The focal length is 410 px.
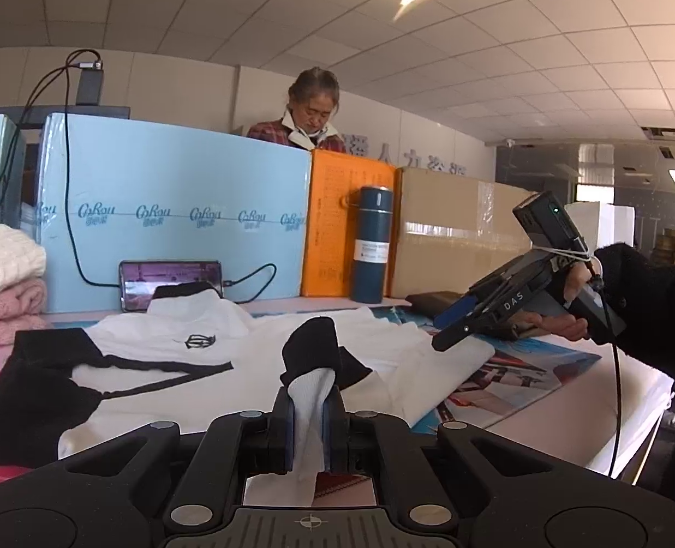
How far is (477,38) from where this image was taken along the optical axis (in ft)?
9.79

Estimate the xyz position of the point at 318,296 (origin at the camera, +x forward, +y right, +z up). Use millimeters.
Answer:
(803, -36, -44)

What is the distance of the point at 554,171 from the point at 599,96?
2.04 m

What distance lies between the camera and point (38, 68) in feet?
9.59

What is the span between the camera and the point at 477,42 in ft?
10.03

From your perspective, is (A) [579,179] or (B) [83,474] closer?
(B) [83,474]

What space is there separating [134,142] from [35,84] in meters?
4.03

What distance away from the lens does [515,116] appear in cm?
470.6

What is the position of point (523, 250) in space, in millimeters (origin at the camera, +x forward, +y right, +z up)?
(919, 451, 62)

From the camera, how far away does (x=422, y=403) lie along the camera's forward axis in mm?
306

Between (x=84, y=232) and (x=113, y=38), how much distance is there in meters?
3.95

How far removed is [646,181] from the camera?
14.231ft

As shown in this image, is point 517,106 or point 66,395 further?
point 517,106

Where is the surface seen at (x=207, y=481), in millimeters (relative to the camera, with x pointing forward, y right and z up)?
(66, -24, -38)

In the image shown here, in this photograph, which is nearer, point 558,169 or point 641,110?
point 641,110

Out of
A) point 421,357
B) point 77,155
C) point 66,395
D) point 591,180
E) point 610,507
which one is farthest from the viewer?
point 591,180

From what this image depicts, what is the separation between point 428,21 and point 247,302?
318.6cm

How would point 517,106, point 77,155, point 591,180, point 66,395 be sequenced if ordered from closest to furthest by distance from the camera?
point 66,395
point 77,155
point 517,106
point 591,180

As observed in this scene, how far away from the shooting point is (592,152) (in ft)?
15.89

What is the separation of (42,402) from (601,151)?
6.29 metres

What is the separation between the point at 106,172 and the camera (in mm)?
495

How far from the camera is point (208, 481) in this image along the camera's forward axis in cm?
6.6

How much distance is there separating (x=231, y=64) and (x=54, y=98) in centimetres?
199.1
